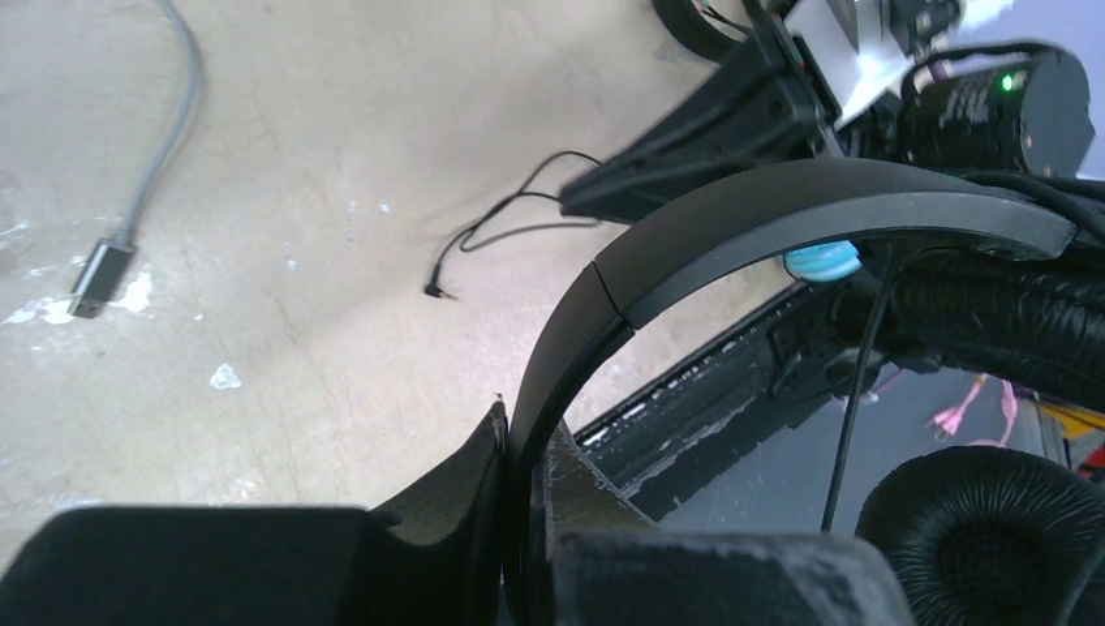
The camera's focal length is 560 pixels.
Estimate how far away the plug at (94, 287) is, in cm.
32.1
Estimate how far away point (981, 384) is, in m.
0.690
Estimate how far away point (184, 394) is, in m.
0.350
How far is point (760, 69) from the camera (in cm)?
25.3
